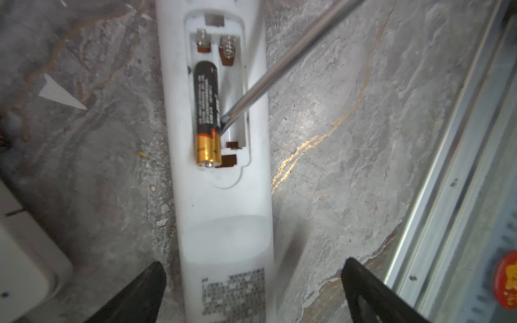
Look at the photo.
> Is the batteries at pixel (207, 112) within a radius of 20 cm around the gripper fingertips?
yes
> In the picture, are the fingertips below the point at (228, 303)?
no
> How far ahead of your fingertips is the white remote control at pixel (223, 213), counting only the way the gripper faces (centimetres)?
about 0.6 cm
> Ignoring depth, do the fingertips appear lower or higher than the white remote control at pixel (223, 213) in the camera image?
lower
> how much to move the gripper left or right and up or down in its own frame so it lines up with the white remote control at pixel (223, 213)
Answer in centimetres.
left: 1.3 cm; up: 3.1 cm
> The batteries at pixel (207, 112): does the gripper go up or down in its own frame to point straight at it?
up
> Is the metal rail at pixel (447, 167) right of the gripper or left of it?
right
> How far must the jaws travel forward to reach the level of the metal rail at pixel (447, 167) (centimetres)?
about 6.4 cm
